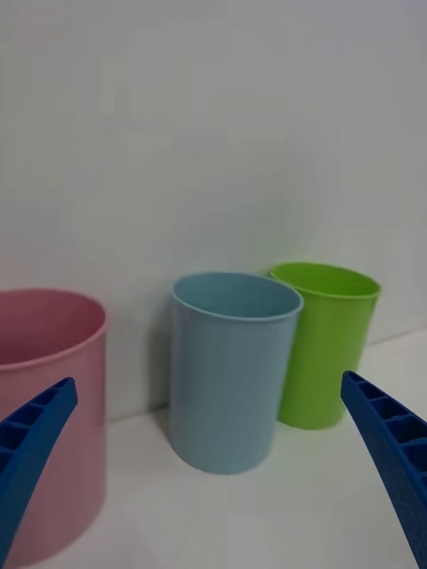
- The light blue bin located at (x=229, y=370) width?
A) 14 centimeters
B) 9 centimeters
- A
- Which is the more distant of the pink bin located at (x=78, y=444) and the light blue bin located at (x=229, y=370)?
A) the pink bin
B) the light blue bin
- B
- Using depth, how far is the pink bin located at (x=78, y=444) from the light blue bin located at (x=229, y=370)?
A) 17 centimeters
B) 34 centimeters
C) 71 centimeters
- A
